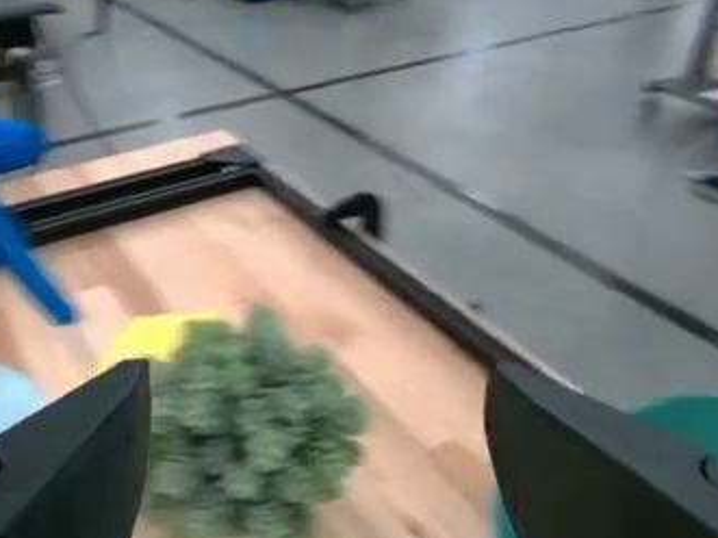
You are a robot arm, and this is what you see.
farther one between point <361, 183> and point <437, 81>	Point <437, 81>.
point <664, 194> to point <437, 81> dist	5 feet.
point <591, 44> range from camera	14 feet.
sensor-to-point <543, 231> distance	8 feet.
